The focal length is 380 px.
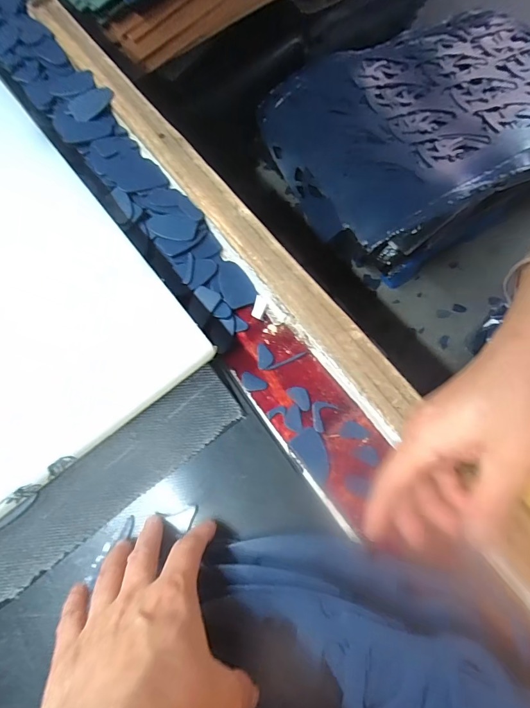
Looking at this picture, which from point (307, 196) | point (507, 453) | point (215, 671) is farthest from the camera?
point (307, 196)

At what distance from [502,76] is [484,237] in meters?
0.514

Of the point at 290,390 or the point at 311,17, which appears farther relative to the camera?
the point at 311,17

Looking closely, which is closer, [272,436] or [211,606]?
[211,606]

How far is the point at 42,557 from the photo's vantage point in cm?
26.8

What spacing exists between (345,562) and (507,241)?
5.242 ft

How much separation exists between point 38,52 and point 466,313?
1323 millimetres

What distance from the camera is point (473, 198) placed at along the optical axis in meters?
1.078

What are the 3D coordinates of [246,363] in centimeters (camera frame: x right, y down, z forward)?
(-1.5, 0.8, 31.5)

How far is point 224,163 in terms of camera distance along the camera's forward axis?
1.530 meters

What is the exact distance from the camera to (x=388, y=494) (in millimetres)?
221

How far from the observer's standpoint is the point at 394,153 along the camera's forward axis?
3.726 feet

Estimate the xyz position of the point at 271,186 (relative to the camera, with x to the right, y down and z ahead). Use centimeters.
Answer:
(2.9, -70.9, 161.4)

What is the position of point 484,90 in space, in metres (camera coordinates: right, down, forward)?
(0.714, -0.853, 1.236)

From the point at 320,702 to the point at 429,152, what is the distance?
1.314 m

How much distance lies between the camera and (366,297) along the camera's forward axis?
138.1cm

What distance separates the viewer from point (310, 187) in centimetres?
120.9

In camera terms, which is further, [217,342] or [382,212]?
[382,212]

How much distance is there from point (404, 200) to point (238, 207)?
89.1 centimetres

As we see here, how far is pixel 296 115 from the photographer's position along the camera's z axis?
4.147 ft

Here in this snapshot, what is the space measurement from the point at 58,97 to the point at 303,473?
451mm

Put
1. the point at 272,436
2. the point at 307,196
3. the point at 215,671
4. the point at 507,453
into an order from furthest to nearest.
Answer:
the point at 307,196, the point at 272,436, the point at 507,453, the point at 215,671

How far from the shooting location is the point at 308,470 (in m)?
0.284
